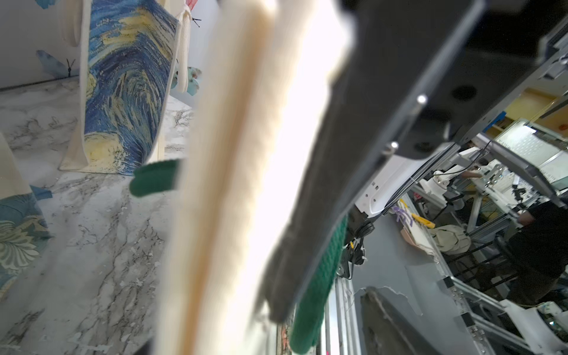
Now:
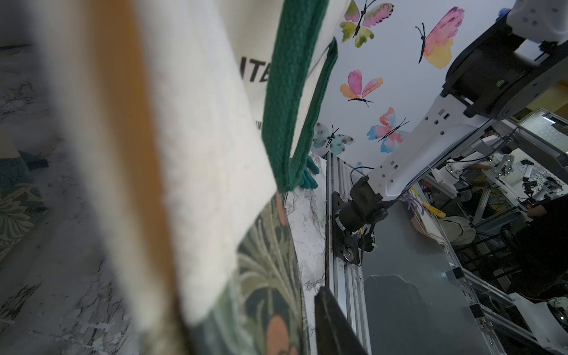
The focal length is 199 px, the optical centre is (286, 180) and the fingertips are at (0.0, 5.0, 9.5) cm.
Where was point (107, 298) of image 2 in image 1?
[106, 321]
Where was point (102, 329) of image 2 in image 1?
[101, 351]
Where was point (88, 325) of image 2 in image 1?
[87, 348]
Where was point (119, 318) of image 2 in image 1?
[117, 340]
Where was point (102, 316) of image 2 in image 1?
[101, 338]
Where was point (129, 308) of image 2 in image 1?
[126, 330]
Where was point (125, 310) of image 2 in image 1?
[123, 332]
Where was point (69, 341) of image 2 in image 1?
out of view
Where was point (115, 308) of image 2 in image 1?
[113, 331]
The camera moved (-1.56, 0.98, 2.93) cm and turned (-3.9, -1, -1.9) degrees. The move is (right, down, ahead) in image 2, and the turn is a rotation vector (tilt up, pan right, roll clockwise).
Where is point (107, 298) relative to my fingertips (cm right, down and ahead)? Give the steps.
Match in image 1: (106, 321)
Lens distortion: small
With the camera's turn undone = (106, 321) rotated by (3.9, 1, 1.9) degrees = (116, 294)
Parallax in x = 116 − 107 = 9 px, too small to triangulate
Depth by eye ≈ 23.6 cm
Right of the camera ≈ -21.3 cm
Down from the camera ≈ 13.1 cm
From the fingertips = (right, down, depth) − fingertips = (-21.3, 13.1, 23.6) − (0.0, 5.0, 9.5) = (-21.3, 8.1, 14.1) cm
Would the fingertips close on that exact spot? no
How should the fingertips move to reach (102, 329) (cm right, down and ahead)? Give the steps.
Match in image 1: (101, 351)
Lens distortion: small, but non-square pixels can throw off triangulation
Depth by eye ≈ 21.9 cm
Right of the camera ≈ -20.4 cm
Down from the camera ≈ 15.3 cm
From the fingertips = (right, down, depth) − fingertips = (-20.4, 15.3, 21.9) − (0.0, 5.0, 9.5) = (-20.4, 10.3, 12.4) cm
Would the fingertips close on that exact spot? no
